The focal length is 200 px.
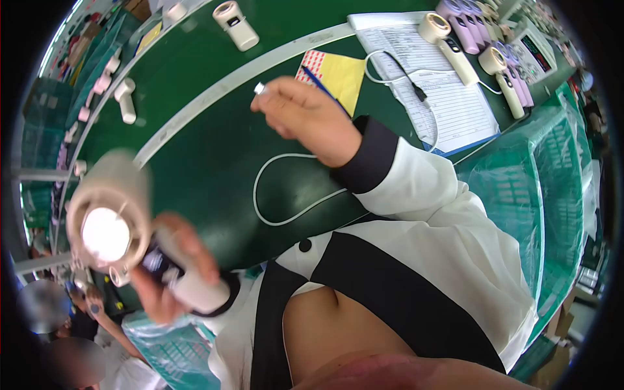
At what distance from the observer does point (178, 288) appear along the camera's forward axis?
0.124 meters

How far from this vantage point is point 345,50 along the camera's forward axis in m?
0.284

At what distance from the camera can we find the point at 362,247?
0.208m

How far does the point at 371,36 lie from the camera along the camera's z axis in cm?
27.2

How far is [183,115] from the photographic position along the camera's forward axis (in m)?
0.314

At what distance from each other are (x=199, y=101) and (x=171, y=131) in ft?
0.283

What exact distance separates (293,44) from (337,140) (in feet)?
0.892

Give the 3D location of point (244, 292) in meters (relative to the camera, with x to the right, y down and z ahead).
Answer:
(-0.094, 0.135, 0.250)

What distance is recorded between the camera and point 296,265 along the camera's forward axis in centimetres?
24.7

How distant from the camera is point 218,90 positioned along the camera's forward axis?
12.05 inches

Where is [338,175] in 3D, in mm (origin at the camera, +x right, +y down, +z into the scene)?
(33, -26, 236)

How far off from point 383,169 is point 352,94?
0.156 meters

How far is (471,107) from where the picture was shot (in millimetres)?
259

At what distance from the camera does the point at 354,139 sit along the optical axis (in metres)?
0.183

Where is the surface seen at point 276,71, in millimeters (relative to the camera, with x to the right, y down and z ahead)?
(-60, -221, 297)
